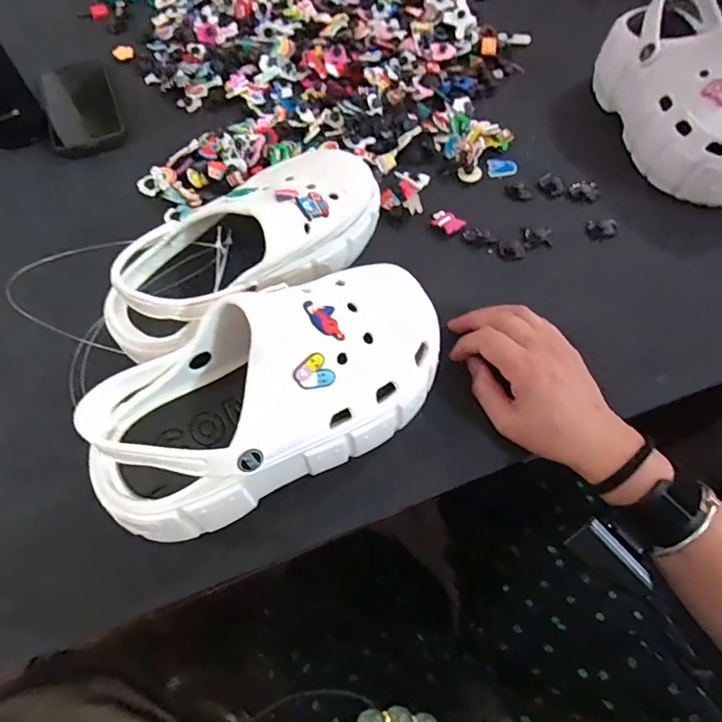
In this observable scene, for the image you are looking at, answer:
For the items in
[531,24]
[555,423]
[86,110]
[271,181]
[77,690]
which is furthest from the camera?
[531,24]

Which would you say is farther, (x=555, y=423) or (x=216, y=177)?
(x=216, y=177)

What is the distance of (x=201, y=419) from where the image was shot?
1.041 feet

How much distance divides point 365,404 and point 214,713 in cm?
57.9

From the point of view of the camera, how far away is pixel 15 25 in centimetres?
62.3

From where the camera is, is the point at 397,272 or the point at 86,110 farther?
the point at 86,110

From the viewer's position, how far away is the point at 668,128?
0.46 metres

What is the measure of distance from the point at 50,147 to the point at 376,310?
467 millimetres

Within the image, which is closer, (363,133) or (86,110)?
(363,133)

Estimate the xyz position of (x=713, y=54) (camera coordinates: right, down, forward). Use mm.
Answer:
(315, -274, 431)

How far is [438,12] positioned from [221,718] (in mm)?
964

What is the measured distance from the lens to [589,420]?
34.0cm

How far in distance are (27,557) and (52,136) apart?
1.474ft

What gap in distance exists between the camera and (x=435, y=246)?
1.535ft

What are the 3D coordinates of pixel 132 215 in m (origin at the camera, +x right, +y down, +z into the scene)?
(-0.230, -0.146, 0.486)

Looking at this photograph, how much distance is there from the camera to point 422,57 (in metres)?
0.57

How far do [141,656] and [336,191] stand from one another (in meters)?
0.69

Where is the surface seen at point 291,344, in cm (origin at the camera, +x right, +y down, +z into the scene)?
(-4.4, -1.0, 30.4)

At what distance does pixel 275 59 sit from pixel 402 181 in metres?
0.25

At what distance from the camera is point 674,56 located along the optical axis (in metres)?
0.45

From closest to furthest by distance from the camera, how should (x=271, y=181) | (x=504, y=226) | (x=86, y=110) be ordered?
(x=271, y=181), (x=504, y=226), (x=86, y=110)

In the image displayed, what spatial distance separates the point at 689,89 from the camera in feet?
1.45

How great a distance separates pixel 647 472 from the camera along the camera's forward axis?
337 mm
